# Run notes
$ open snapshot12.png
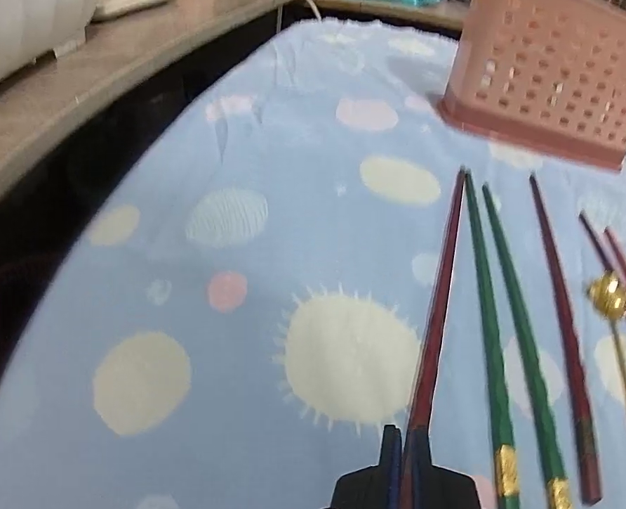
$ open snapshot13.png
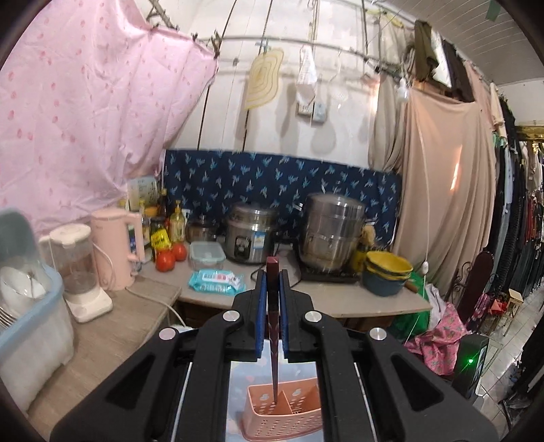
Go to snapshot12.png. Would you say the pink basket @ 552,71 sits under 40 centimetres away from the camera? Yes
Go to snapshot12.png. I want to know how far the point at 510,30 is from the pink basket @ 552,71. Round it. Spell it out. Five centimetres
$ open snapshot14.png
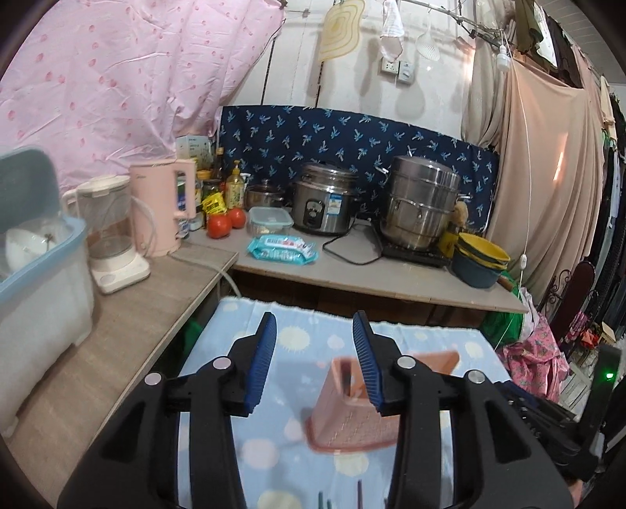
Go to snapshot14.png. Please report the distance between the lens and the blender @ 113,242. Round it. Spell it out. Forty centimetres
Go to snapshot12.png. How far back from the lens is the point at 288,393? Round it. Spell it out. Sixteen centimetres
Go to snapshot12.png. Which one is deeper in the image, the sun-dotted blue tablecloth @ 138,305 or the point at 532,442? The sun-dotted blue tablecloth @ 138,305
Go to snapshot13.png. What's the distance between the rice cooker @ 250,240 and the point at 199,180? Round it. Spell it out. Fifty-one centimetres
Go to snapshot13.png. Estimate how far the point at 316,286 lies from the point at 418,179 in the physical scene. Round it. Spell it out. Eighty-six centimetres
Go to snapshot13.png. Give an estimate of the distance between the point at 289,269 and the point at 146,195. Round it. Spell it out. Eighty-four centimetres
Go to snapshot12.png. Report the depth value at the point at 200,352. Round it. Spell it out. Eighteen centimetres
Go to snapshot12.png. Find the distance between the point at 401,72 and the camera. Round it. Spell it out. Forty-two centimetres
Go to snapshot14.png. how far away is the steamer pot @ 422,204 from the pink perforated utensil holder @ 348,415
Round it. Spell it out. Seventy-two centimetres
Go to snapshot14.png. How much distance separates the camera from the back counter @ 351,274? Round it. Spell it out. Sixty-nine centimetres
